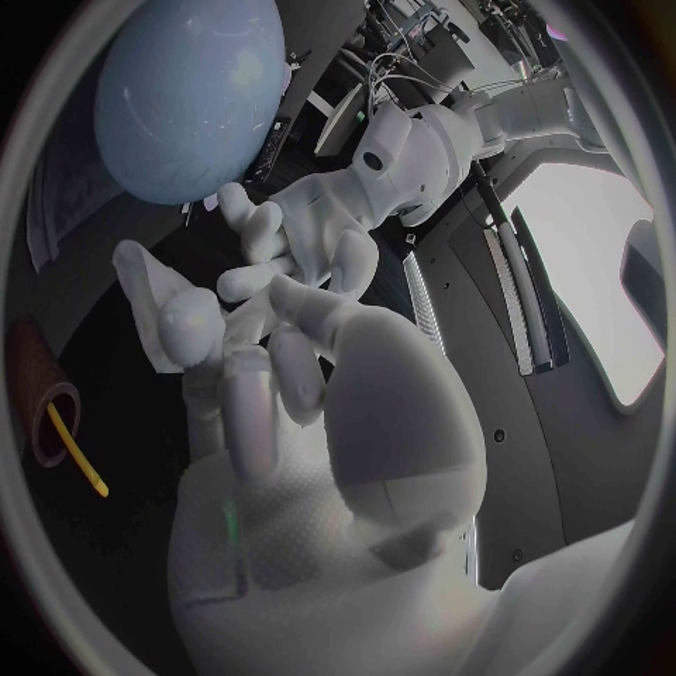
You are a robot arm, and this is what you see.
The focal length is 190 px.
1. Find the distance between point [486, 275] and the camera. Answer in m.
about 1.469 m
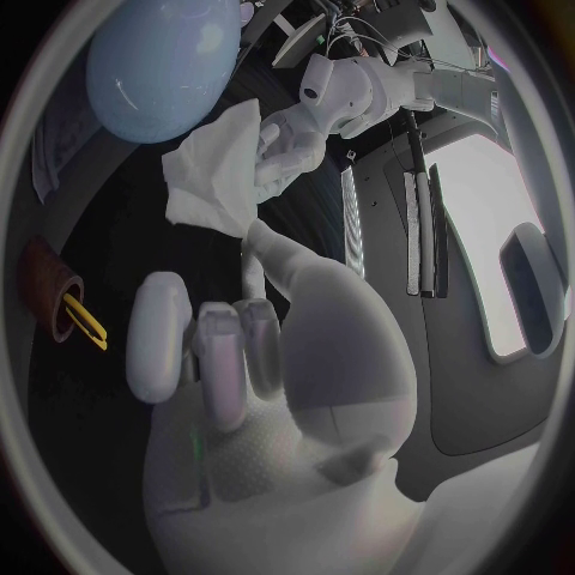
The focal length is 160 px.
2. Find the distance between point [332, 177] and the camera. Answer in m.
about 2.114 m
